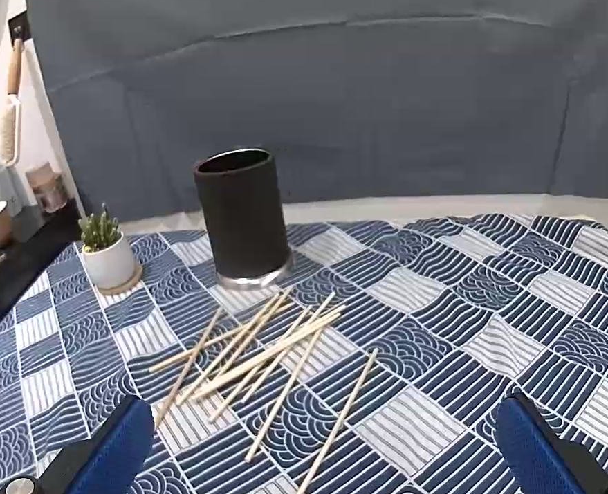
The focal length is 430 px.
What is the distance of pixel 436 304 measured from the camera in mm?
490

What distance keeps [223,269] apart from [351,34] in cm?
40.4

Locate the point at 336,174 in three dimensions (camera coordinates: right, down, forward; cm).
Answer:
(5.5, -12.5, 72.7)

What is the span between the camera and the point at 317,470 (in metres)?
0.322

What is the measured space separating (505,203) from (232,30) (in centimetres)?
55.4

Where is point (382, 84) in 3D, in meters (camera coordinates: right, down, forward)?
(0.122, -0.259, 0.635)

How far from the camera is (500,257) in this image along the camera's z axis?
0.550m

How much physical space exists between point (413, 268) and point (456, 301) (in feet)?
0.289

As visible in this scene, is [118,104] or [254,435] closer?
[254,435]

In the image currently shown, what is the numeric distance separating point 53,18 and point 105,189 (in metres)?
0.374

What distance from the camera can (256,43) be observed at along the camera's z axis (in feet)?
2.046

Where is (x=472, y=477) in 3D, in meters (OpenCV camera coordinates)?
(0.138, 0.186, 0.291)

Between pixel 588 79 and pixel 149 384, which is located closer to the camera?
pixel 149 384

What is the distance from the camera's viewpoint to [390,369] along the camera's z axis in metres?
0.414

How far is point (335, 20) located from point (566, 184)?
49.4 centimetres

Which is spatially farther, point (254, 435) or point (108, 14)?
point (108, 14)

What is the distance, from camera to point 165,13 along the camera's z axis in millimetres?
608

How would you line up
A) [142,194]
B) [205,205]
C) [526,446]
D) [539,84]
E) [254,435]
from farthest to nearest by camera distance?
1. [142,194]
2. [539,84]
3. [205,205]
4. [254,435]
5. [526,446]

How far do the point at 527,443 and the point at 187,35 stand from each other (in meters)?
0.716

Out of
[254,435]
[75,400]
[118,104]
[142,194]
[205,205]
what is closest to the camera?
[254,435]

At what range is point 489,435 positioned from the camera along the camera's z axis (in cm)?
32.4

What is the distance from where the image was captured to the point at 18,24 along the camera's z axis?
0.625 meters

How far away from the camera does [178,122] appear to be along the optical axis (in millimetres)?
708
